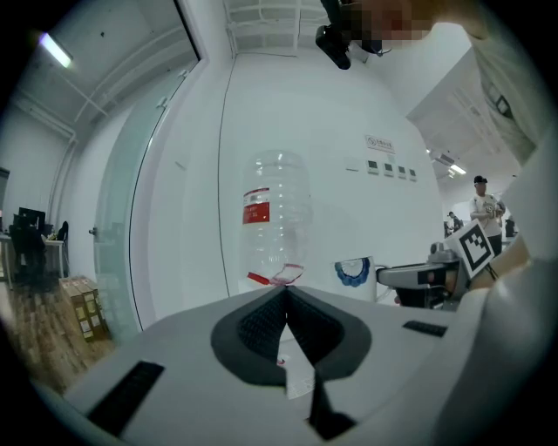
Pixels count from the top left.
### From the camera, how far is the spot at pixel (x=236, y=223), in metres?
About 0.640 m

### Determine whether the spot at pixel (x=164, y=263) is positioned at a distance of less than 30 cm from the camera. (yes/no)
No

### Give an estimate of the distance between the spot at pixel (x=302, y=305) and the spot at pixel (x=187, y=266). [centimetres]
About 76.4 cm

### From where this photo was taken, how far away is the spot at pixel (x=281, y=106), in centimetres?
About 72.7 cm

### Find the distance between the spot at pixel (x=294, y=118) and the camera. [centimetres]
About 71.7 cm

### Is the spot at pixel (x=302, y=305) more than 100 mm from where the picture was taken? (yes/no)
No

